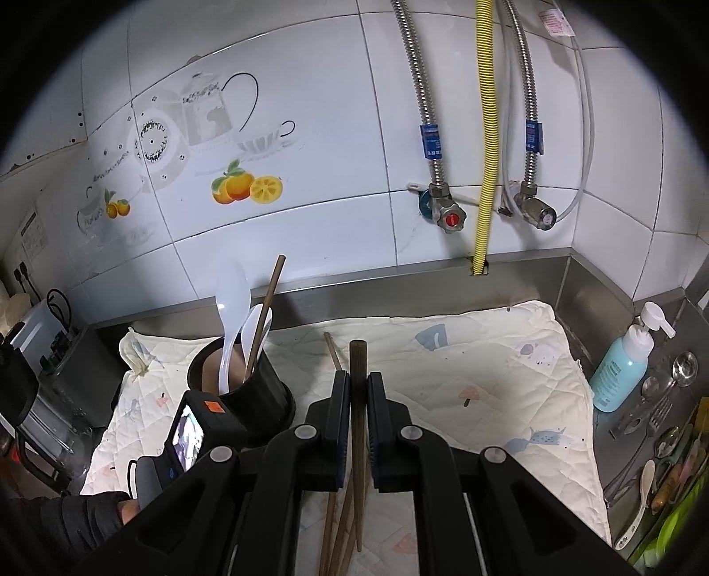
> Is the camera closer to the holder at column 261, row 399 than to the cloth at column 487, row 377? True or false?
True
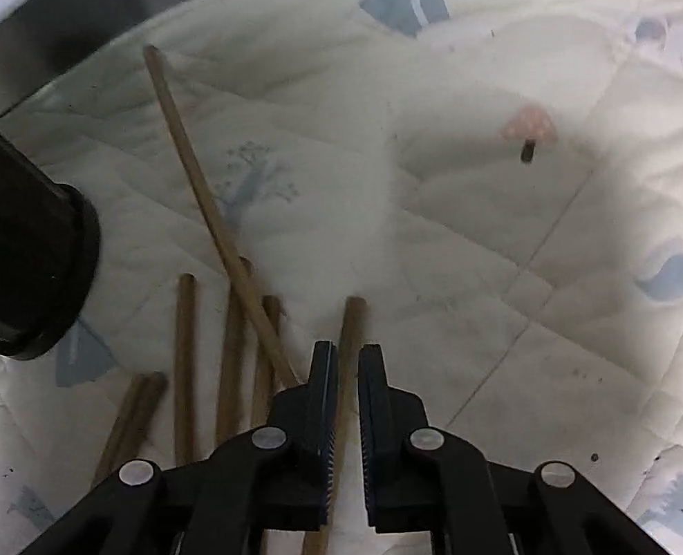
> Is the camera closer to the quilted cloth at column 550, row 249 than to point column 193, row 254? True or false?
True
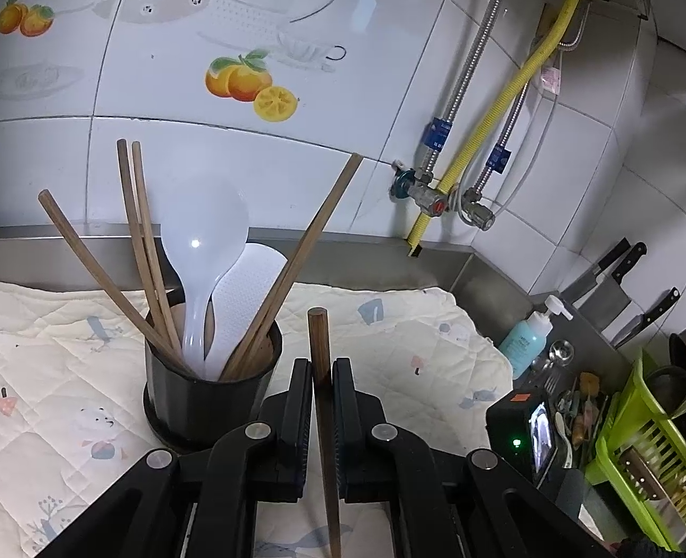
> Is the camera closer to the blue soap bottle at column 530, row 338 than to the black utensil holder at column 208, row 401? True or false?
False
